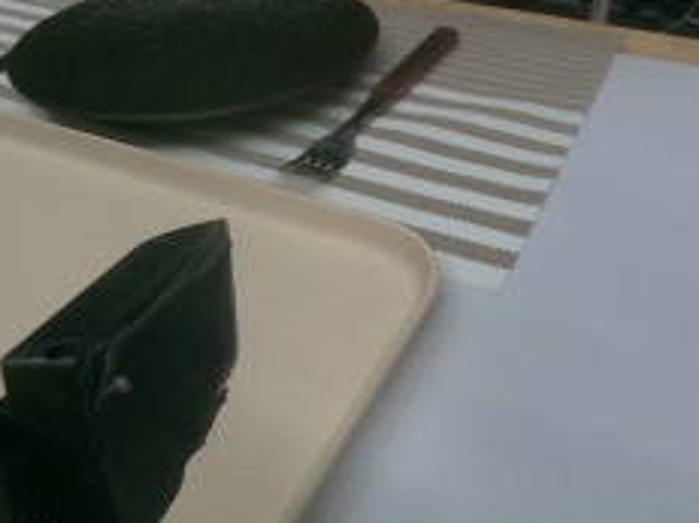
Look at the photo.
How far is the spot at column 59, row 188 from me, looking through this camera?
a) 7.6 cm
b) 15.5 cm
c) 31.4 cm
c
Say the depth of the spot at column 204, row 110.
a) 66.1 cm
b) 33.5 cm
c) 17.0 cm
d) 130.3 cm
b
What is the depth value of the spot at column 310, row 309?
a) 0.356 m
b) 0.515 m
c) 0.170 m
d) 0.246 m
d
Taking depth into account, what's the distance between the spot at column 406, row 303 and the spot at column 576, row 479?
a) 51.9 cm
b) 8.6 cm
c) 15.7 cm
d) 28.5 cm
b
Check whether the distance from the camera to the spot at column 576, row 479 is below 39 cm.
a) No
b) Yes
b
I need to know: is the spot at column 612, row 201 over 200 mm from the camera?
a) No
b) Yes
b
